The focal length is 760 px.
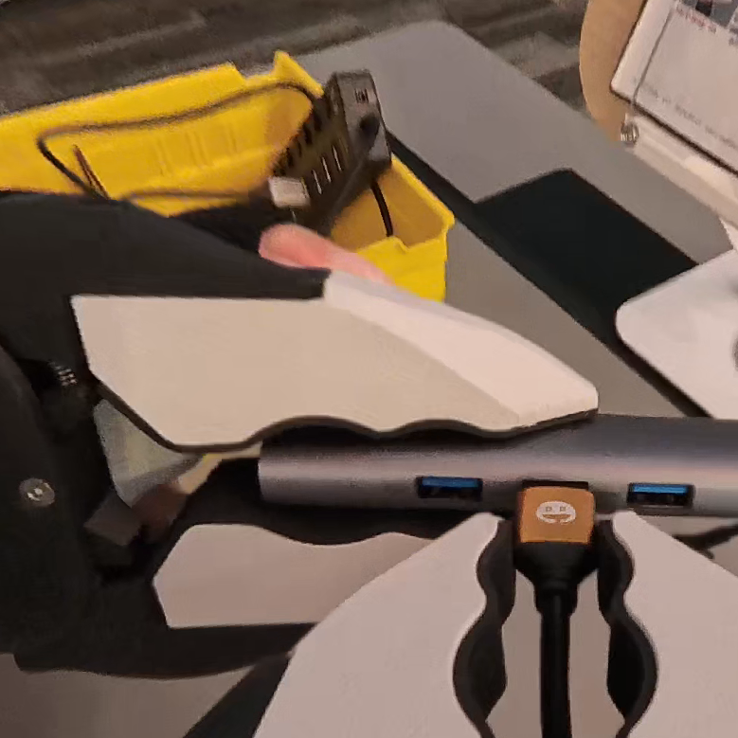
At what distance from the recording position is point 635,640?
0.287 feet

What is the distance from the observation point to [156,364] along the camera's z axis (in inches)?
5.94

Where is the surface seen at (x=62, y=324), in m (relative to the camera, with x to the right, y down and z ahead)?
(-0.048, -0.004, 0.152)

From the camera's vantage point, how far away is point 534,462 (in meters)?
0.144

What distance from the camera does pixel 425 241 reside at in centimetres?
48.6

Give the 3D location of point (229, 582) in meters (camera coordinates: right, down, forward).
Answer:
(-0.027, 0.045, 0.161)

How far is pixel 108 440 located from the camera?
0.177 m

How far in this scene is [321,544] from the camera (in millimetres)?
155

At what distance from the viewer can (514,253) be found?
1.970 ft

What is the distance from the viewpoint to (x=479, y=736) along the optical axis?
0.076 m

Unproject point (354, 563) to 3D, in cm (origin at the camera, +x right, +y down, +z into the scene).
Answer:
(-0.2, 4.1, 15.6)

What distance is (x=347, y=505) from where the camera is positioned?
15.4 centimetres
